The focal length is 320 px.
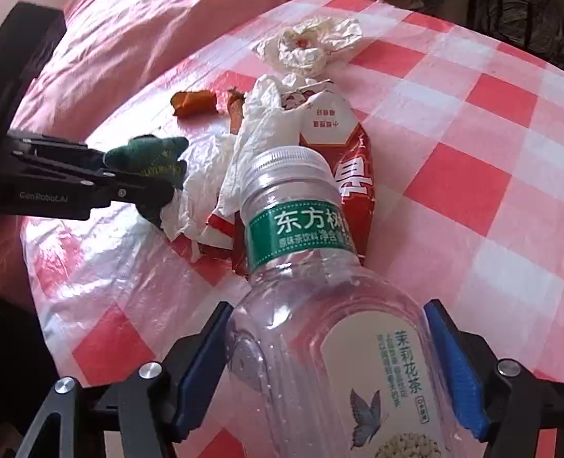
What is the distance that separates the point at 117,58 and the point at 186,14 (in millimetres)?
105

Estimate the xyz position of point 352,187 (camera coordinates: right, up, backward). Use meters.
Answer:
(0.035, 0.021, -0.157)

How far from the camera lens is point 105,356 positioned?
0.165 meters

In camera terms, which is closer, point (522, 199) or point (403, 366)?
point (403, 366)

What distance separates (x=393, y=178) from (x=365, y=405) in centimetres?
14.2

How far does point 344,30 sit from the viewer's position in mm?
259

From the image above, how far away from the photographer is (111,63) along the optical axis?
1.056 feet

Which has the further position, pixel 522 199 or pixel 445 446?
pixel 522 199

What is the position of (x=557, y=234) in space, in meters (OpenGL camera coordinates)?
(0.155, -0.004, -0.132)

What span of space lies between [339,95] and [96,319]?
0.687 feet

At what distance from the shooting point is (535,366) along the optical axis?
0.342 feet

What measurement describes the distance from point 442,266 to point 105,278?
0.211 m

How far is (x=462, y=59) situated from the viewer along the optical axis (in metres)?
0.226

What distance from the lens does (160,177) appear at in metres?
0.192

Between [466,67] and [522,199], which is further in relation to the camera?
[466,67]

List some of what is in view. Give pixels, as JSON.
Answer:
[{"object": "clear bottle", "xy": [329, 344]}]

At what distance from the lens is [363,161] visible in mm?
164

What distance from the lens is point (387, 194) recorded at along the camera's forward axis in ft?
0.578
